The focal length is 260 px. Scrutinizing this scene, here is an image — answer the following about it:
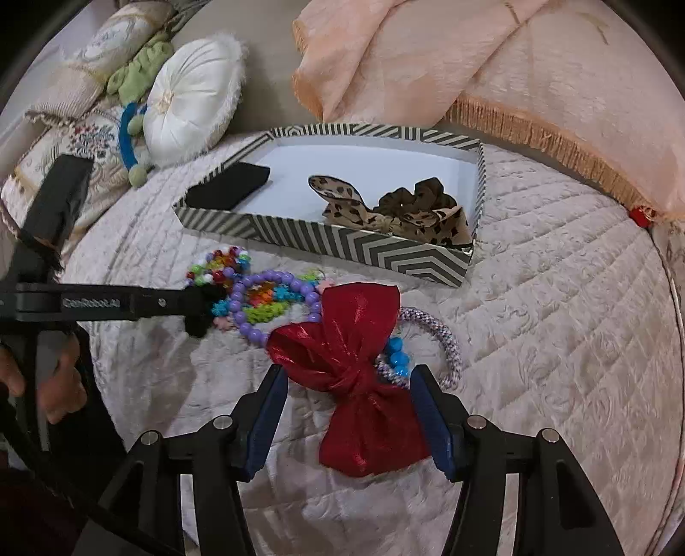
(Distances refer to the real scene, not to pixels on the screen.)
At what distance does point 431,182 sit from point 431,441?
18.6cm

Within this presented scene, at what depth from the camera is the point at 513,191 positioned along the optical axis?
9.46 inches

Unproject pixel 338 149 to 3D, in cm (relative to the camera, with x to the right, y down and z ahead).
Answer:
(-0.8, -22.0, 33.3)

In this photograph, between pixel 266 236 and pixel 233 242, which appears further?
pixel 233 242

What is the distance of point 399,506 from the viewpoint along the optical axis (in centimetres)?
10.3

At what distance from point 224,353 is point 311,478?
10.2 cm

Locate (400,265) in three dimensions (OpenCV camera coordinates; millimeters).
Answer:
(39, -27, 183)

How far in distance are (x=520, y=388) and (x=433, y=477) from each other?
0.07m

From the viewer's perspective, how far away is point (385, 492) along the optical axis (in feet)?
0.36

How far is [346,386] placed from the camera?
0.12 m

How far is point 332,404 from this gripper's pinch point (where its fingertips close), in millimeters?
24

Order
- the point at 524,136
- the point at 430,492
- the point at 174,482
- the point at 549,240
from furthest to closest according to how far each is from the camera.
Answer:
1. the point at 524,136
2. the point at 549,240
3. the point at 430,492
4. the point at 174,482

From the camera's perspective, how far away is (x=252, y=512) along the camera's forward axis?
0.11m

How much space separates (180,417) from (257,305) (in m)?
0.10

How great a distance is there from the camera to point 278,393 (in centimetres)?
9.9

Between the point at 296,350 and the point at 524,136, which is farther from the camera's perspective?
the point at 524,136

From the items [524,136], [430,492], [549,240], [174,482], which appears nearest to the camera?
[174,482]

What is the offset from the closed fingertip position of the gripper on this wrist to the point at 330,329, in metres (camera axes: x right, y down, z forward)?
(-0.008, -0.023, 0.005)

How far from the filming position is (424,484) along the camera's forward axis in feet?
0.36

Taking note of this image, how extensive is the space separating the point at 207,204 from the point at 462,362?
28.2 centimetres

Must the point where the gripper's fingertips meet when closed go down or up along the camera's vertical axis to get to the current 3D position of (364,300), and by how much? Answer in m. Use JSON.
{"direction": "up", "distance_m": 0.038}

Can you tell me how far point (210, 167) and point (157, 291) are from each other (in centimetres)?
39.1

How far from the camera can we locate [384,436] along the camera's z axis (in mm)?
104

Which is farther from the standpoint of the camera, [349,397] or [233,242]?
[233,242]

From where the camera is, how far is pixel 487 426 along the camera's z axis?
6.9 centimetres

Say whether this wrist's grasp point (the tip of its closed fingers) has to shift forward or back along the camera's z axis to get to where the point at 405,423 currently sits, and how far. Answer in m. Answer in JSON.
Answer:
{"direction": "back", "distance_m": 0.022}

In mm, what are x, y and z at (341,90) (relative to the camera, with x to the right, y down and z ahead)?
(-6, -378, 355)
